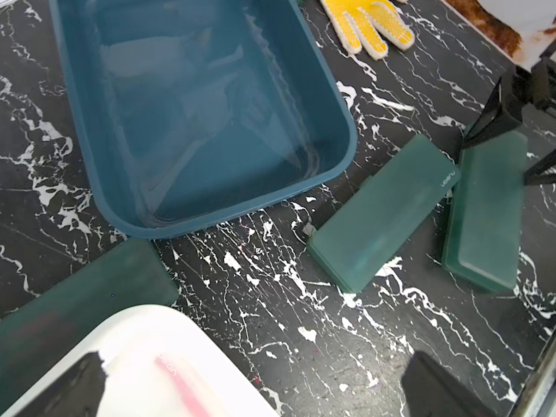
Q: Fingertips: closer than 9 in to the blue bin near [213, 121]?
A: Nope.
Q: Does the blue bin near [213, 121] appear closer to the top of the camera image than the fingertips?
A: Yep.
